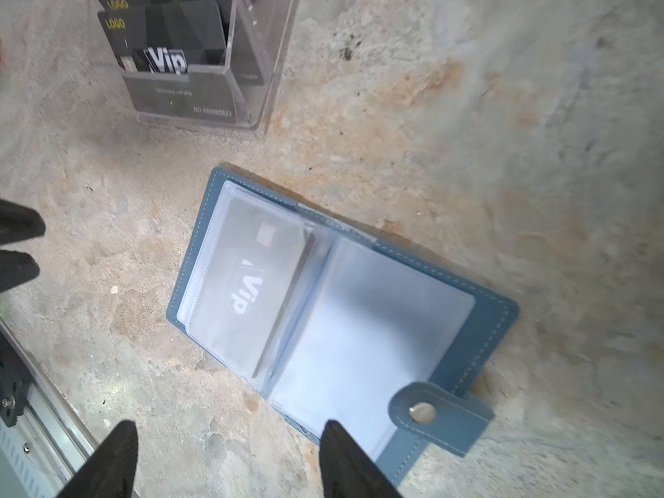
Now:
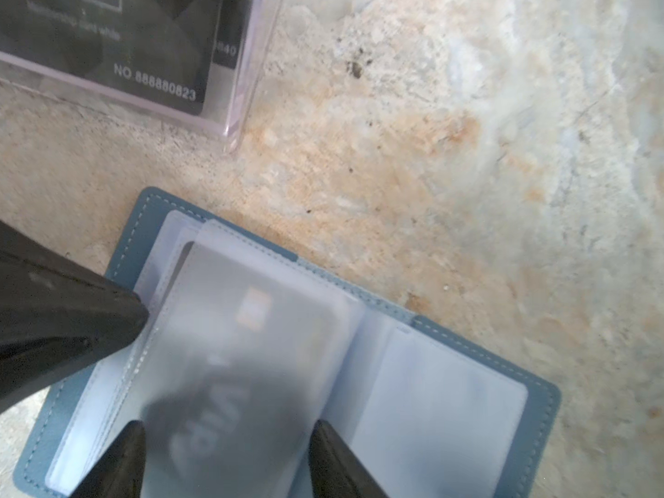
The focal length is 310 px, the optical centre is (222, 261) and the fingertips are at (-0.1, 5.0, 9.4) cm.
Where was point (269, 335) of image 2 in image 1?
[273, 249]
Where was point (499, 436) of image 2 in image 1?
[445, 328]
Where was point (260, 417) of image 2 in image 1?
[269, 295]
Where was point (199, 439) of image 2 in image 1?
[238, 304]
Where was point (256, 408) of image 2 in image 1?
[267, 289]
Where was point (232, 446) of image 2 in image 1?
[254, 309]
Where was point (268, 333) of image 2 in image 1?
[273, 248]
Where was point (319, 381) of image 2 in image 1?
[303, 276]
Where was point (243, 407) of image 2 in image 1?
[259, 288]
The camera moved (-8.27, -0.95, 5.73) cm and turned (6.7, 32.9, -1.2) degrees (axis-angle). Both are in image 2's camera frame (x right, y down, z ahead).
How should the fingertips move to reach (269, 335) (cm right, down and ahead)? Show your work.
Same point in image 1: (273, 249)
Lens distortion: small
Corrected for the turn = (273, 249) rotated by (-6.7, -32.9, 1.2) degrees = (86, 286)
Shift in x = 86 − 269 = -183 px
Pixels from centre = 86 − 222 = -136 px
Depth = (focal length × move right − pixels from centre × move ahead) ÷ shift = (310 × (-8.27) − (-136) × 5.73) ÷ (-183) = (-2563.7 − (-779.28)) ÷ (-183) = -1784.42 ÷ (-183) = 9.8 cm
Right of the camera ≈ 1.5 cm
Down from the camera ≈ 2.1 cm
Offset = (right, down, depth) − fingertips = (1.5, 2.1, 9.8) − (-0.1, 5.0, 9.4) = (1.6, -2.9, 0.4) cm
Between the fingers? no
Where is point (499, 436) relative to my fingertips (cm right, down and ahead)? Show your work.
Same point in image 1: (445, 328)
Lens distortion: small
Corrected for the turn = (445, 328) rotated by (-6.7, -32.9, 1.2) degrees = (238, 353)
Shift in x = 238 − 499 = -261 px
Pixels from centre = 238 − 222 = 16 px
Depth = (focal length × move right − pixels from centre × move ahead) ÷ shift = (310 × (-8.27) − 16 × 5.73) ÷ (-261) = (-2563.7 − 91.68) ÷ (-261) = -2655.38 ÷ (-261) = 10.2 cm
Right of the camera ≈ 9.2 cm
Down from the camera ≈ 5.4 cm
Offset = (right, down, depth) − fingertips = (9.2, 5.4, 10.2) − (-0.1, 5.0, 9.4) = (9.3, 0.4, 0.8) cm
Between the fingers? no
